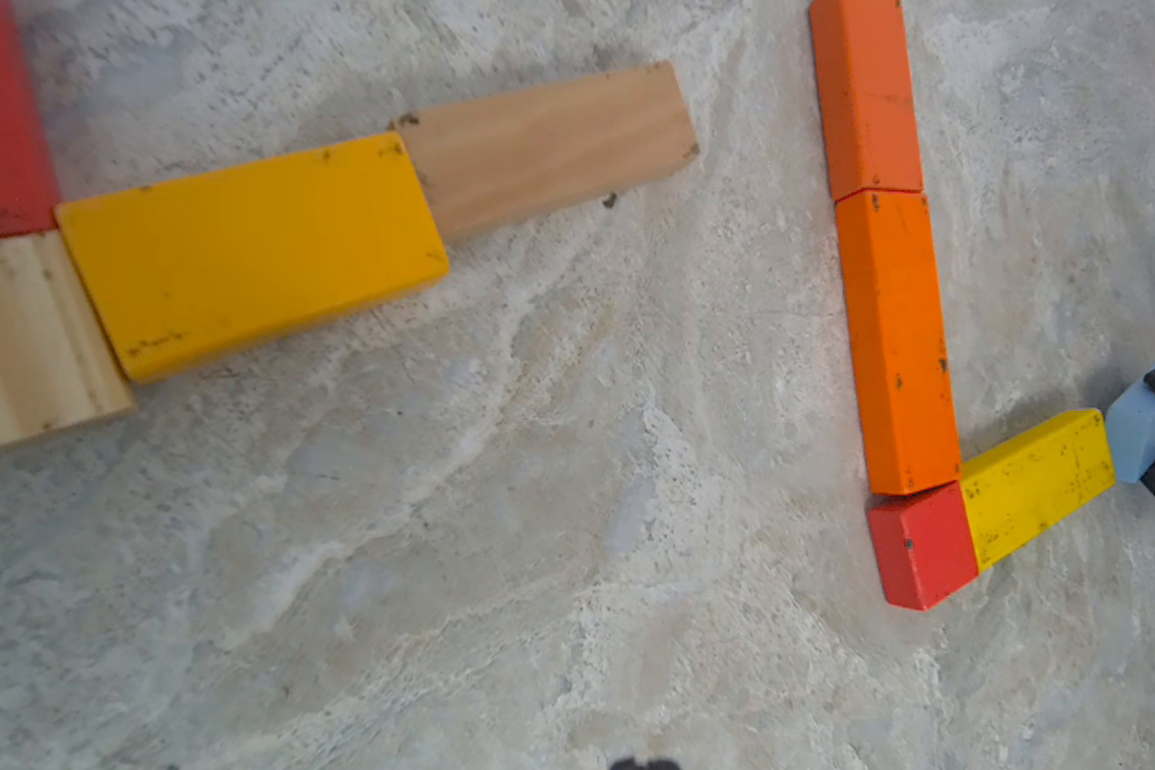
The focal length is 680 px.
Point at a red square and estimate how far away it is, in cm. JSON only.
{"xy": [922, 543], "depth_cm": 21.2}
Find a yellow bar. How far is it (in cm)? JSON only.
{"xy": [1031, 479], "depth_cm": 24.2}
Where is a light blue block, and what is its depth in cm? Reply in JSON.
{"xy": [1140, 420], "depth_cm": 27.7}
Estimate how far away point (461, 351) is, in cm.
16.0
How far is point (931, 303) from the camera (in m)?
0.22
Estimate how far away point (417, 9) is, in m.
0.16
